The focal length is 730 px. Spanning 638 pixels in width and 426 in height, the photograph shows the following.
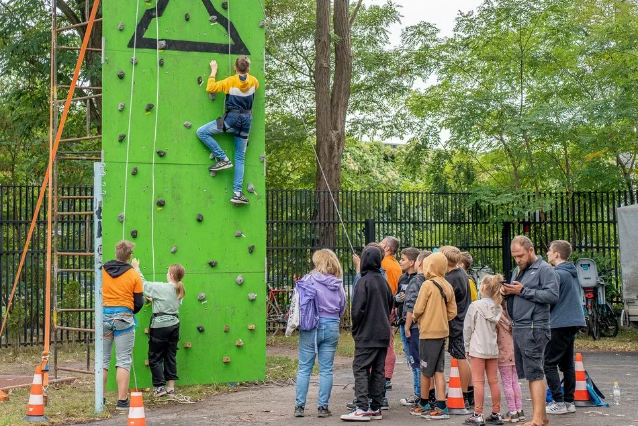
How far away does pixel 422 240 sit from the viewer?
16562 millimetres

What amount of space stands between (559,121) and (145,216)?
10.3 meters

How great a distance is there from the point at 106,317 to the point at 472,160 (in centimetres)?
1374

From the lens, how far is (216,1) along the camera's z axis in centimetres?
1025

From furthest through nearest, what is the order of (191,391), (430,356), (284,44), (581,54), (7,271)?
(284,44)
(581,54)
(7,271)
(191,391)
(430,356)

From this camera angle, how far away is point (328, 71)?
1739 cm

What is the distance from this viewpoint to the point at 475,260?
1716 centimetres

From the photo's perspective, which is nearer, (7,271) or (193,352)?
(193,352)

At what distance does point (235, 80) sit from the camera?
9.85m

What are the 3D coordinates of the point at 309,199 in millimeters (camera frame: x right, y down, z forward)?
(-197, -285, 15883)

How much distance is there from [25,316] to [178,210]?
229 inches

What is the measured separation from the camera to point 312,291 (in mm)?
7844

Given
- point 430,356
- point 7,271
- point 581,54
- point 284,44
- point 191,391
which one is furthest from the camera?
point 284,44

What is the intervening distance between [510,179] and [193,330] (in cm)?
1124

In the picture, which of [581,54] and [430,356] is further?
[581,54]

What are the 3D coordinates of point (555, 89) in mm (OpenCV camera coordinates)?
(5699, -2967, 17562)

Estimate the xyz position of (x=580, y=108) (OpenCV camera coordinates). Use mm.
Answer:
(5771, -2304, 16094)

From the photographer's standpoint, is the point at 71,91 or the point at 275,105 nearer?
the point at 71,91

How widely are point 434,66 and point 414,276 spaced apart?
12067 millimetres

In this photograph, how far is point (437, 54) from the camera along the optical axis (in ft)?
64.1

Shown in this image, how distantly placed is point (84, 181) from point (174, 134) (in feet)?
23.4

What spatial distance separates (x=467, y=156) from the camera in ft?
63.7

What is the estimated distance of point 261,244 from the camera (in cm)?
1038
